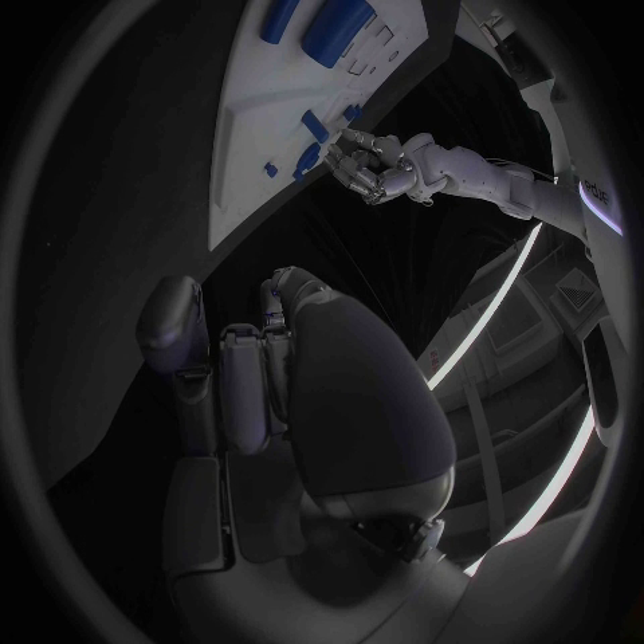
i need the depth for point (193, 244)
A. 31 cm
B. 21 cm
Answer:
B
Camera distance of point (415, 277)?
A. 108 cm
B. 161 cm
Answer:
A
How far from the camera would you say point (401, 256) is?
A. 48 cm
B. 100 cm
C. 23 cm
D. 210 cm
Answer:
B
Between point (443, 264) and point (193, 244), how far is it?
A. 137 cm
B. 95 cm
Answer:
A
